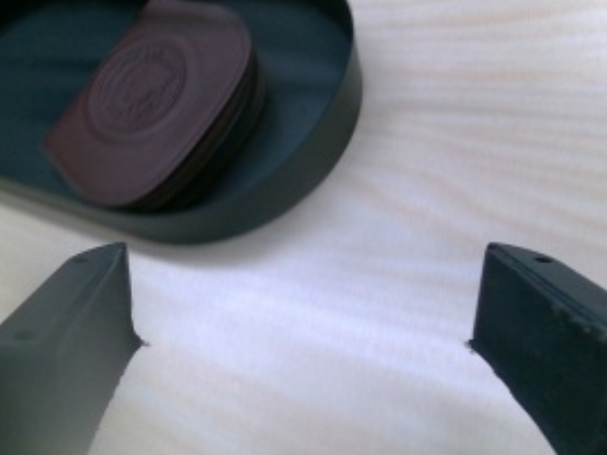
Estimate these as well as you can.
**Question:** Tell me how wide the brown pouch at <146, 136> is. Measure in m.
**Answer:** about 0.103 meters

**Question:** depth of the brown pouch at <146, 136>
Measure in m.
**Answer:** about 0.214 meters

